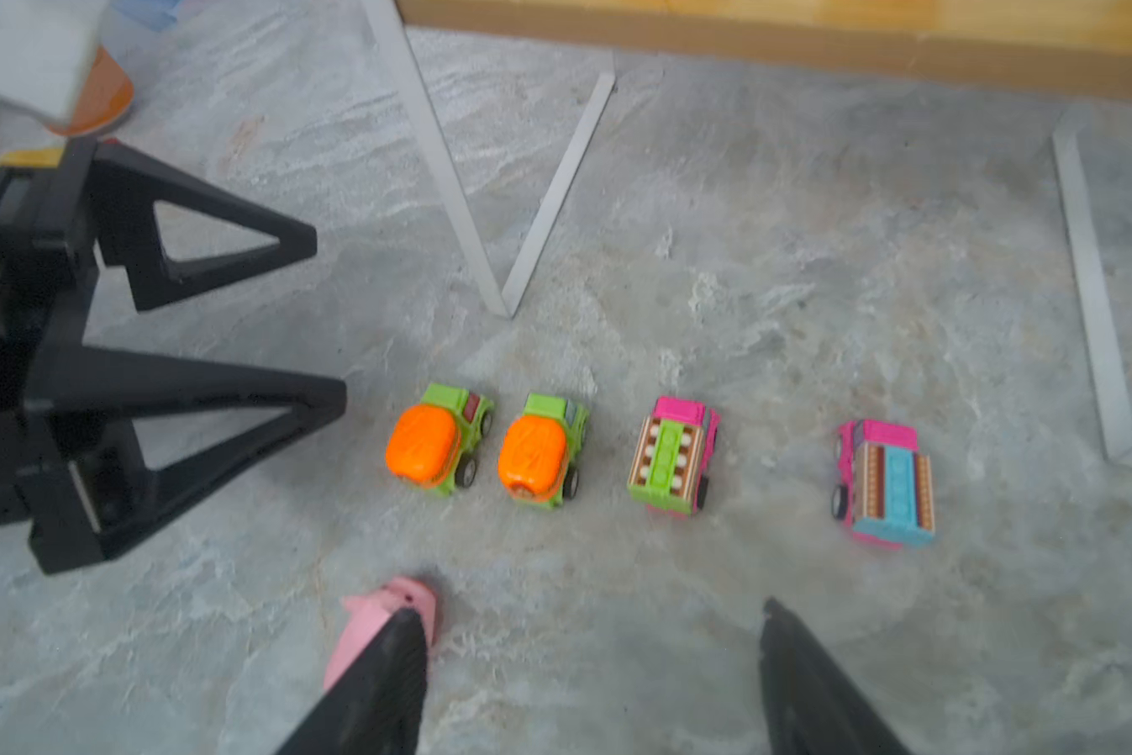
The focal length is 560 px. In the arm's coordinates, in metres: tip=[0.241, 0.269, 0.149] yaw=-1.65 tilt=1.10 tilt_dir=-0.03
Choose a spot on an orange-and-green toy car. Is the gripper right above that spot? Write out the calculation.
Orange-and-green toy car: pixel (441, 429)
Going straight down, the gripper lands at: (621, 706)
Gap right in the image: about -0.069 m
Gap up in the image: about 0.089 m
Image right, in the arm's axes = (cos(yaw), sin(yaw)) = (cos(-1.65), sin(-1.65)) = (-0.079, -0.997)
Image up, in the arm's axes = (-sin(yaw), cos(yaw)) = (0.997, -0.079)
Move = gap right * image right + gap up * image up = -0.069 * (-0.079, -0.997) + 0.089 * (0.997, -0.079) = (0.094, 0.062) m
Goal = tip + move = (0.241, 0.269) + (0.094, 0.062) = (0.335, 0.331) m
Length of the move = sqrt(0.094^2 + 0.062^2) = 0.113 m
Lined up (within 0.02 m)? 0.113 >= 0.02, so no
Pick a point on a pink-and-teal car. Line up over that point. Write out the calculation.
Pink-and-teal car: pixel (883, 492)
Going straight down, the gripper lands at: (621, 706)
Gap right in the image: about 0.100 m
Gap up in the image: about 0.058 m
Image right, in the arm's axes = (cos(yaw), sin(yaw)) = (cos(-1.65), sin(-1.65)) = (-0.079, -0.997)
Image up, in the arm's axes = (-sin(yaw), cos(yaw)) = (0.997, -0.079)
Move = gap right * image right + gap up * image up = 0.100 * (-0.079, -0.997) + 0.058 * (0.997, -0.079) = (0.050, -0.104) m
Goal = tip + move = (0.241, 0.269) + (0.050, -0.104) = (0.291, 0.165) m
Length of the move = sqrt(0.050^2 + (-0.104)^2) = 0.115 m
Lined up before the move (within 0.02 m)? 0.115 >= 0.02, so no
